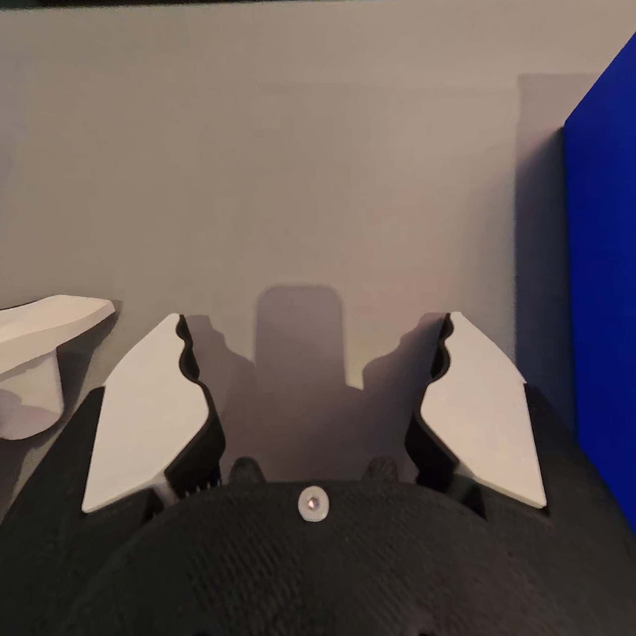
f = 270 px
Input: Along the viewing direction, how far away is point (320,226)?
Output: About 155mm
Input: I'd like the distance from the camera to point (521,29).
Output: About 171mm
Input: distance point (320,226) and point (547,109)
Output: About 153mm
